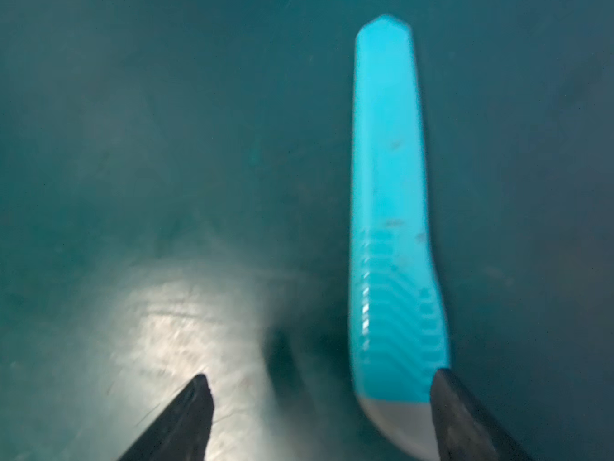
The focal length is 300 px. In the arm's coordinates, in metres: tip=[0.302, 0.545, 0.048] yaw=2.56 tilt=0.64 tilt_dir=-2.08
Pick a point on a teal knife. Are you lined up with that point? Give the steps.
Teal knife: pixel (389, 200)
Where the gripper would land, going straight down: (313, 372)
Offset right in the picture ≈ 0.030 m
Offset up in the picture ≈ 0.060 m
Picture right, in the arm's axes = (cos(yaw), sin(yaw)) = (cos(2.56), sin(2.56)) = (-0.836, 0.549)
Picture up, in the arm's axes = (-sin(yaw), cos(yaw)) = (-0.549, -0.836)
Move = offset right * picture right + offset up * picture up = 0.030 * (-0.836, 0.549) + 0.060 * (-0.549, -0.836) = (-0.058, -0.034) m
Goal = tip + move = (0.302, 0.545) + (-0.058, -0.034) = (0.244, 0.511) m
Length of the move = sqrt((-0.058)^2 + (-0.034)^2) = 0.067 m
Lined up (within 0.02 m)? 0.067 >= 0.02, so no
